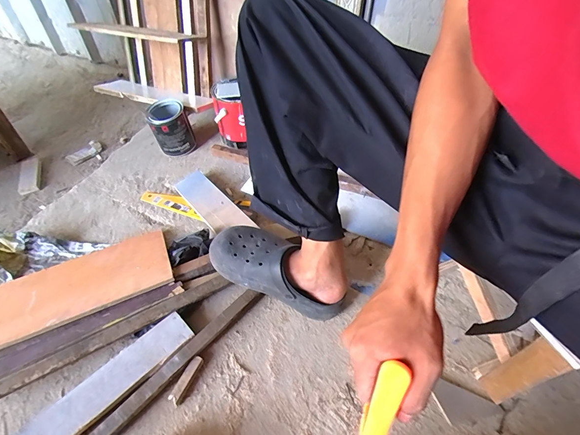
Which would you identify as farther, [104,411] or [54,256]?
[54,256]

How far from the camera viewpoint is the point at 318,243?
545 millimetres

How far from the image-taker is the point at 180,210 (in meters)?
0.81

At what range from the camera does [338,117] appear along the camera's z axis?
41.7 centimetres

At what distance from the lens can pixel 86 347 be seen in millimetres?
542

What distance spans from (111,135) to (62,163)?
178 millimetres

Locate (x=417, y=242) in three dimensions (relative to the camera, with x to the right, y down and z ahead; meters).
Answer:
(0.117, 0.023, 0.302)

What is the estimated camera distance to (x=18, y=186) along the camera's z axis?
908mm

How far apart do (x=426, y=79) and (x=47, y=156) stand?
1140 mm

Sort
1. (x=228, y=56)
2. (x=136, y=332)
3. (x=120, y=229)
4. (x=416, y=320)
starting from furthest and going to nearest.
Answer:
(x=228, y=56)
(x=120, y=229)
(x=136, y=332)
(x=416, y=320)

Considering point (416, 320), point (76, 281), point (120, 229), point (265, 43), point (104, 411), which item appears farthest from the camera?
point (120, 229)

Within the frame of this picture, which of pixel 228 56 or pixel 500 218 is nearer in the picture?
pixel 500 218

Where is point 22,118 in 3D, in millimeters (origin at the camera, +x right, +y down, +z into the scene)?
(-989, -367, 1165)

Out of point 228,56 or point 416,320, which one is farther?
point 228,56

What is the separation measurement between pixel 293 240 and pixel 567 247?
1.636 feet

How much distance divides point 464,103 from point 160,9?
40.12 inches

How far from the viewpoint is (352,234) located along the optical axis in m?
0.76

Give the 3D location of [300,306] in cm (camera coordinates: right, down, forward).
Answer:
(1.9, 16.3, 59.7)

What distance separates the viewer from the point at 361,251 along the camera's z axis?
738 mm

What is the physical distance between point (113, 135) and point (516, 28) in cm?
117.0

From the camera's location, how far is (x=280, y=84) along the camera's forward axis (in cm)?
40.8

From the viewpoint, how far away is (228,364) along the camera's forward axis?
575mm

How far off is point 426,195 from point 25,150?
1.20 meters
